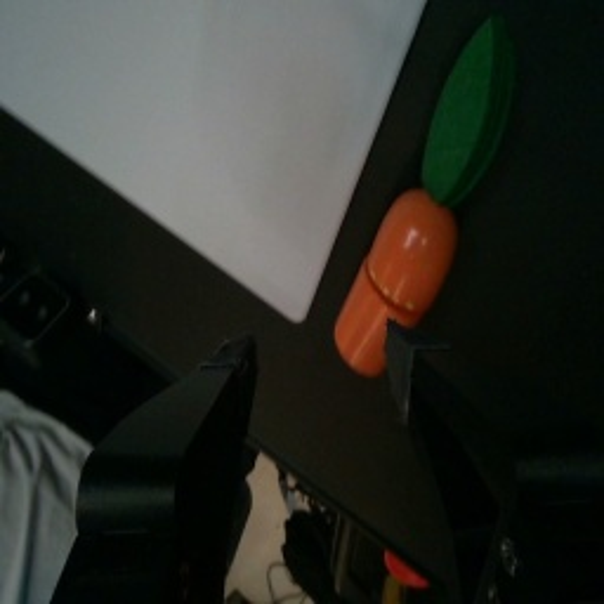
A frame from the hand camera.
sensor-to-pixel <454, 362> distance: 107 mm
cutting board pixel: <213, 119>
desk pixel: <527, 237>
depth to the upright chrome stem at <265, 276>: Can't see any upright chrome stem
